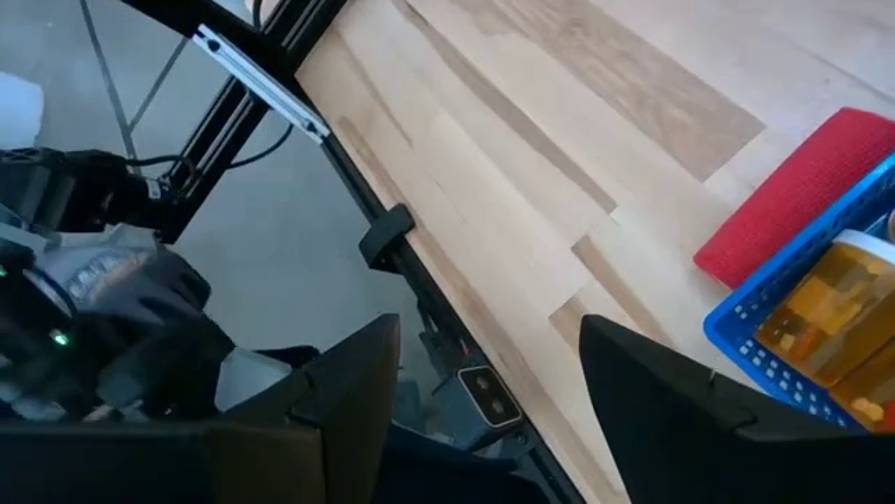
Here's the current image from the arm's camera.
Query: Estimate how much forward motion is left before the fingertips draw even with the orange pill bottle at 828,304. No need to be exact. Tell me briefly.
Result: 11 cm more.
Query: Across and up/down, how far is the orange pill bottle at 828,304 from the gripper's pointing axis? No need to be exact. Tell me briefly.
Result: Shift 18 cm to the right and 5 cm down.
